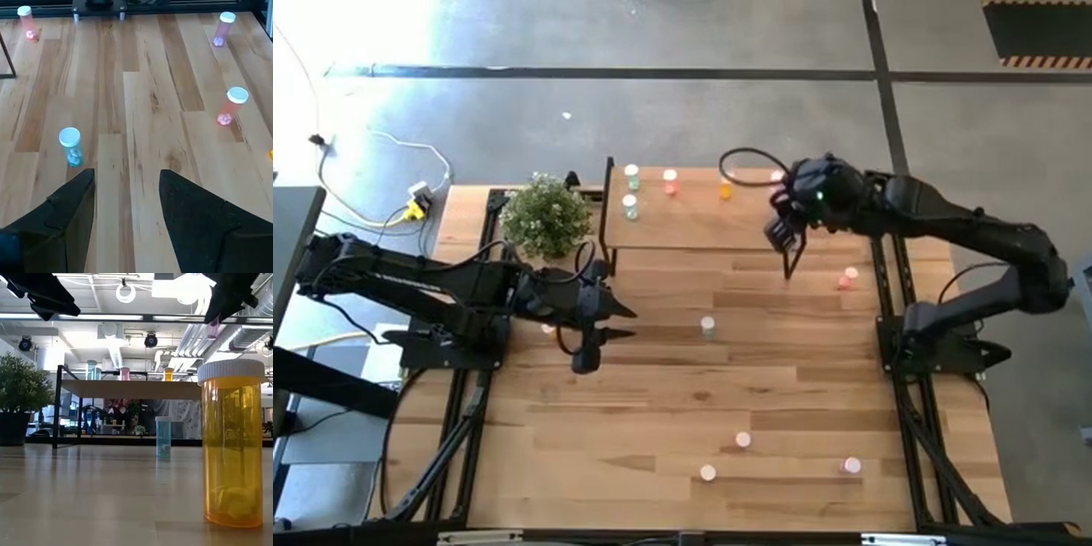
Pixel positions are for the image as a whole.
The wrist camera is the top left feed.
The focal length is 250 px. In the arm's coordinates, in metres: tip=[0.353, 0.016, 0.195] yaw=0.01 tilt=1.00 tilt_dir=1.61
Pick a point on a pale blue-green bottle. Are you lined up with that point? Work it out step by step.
Pale blue-green bottle: at (70, 145)
Going straight down, the gripper lands at: (125, 267)
Error right in the picture: about -0.065 m
Error up in the picture: about 0.126 m
Picture right, in the arm's axes = (cos(yaw), sin(yaw)) = (cos(0.01), sin(0.01)) = (1.000, 0.010)
Picture up, in the arm's axes = (-sin(yaw), cos(yaw)) = (-0.010, 1.000)
Move = error right * picture right + error up * picture up = -0.065 * (1.000, 0.010) + 0.126 * (-0.010, 1.000) = (-0.066, 0.125) m
Goal = tip + move = (0.353, 0.016) + (-0.066, 0.125) = (0.287, 0.141) m
Length of the move = sqrt((-0.066)^2 + 0.125^2) = 0.141 m
Lined up (within 0.02 m)? 0.141 >= 0.02, so no
